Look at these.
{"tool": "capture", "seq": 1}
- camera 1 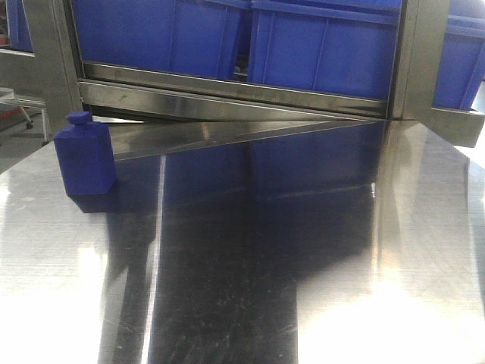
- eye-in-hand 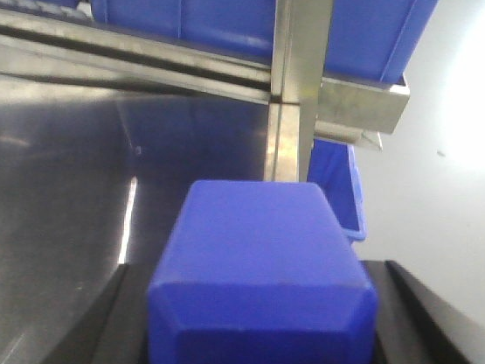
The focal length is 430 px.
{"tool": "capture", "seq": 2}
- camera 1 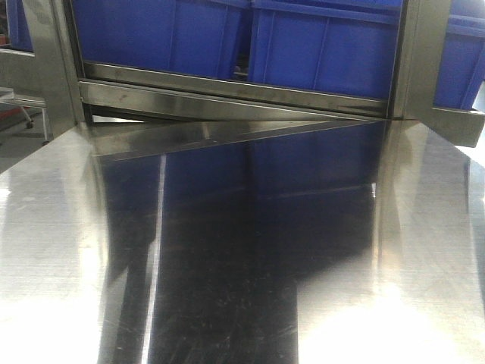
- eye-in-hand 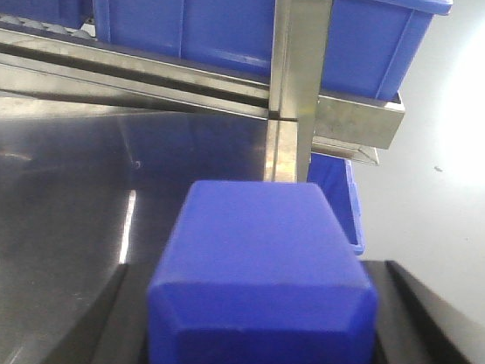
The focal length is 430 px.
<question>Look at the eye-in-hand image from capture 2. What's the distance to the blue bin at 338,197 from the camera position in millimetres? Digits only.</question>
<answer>1156</answer>
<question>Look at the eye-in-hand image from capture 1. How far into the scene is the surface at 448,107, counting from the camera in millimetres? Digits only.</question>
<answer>2070</answer>
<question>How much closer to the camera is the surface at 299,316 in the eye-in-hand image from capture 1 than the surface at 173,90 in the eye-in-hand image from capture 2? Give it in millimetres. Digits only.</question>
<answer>548</answer>
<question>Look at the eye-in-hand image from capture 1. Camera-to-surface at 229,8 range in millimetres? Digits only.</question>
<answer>584</answer>
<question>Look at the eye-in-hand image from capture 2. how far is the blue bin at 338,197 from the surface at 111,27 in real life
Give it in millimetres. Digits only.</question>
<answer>744</answer>
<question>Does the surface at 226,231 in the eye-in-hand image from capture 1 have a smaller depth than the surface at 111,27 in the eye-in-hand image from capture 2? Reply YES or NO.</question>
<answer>YES</answer>
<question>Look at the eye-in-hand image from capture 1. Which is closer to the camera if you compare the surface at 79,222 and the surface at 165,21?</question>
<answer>surface at 79,222</answer>
